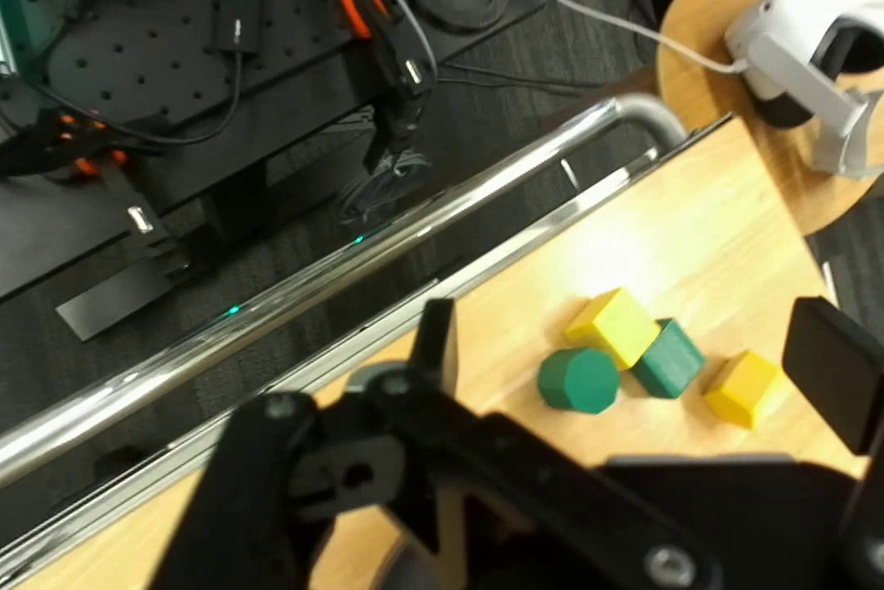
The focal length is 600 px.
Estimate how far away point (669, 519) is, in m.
0.075
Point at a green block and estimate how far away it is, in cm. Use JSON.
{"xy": [671, 363], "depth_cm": 38.9}
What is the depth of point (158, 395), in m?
0.337
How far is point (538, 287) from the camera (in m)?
0.383
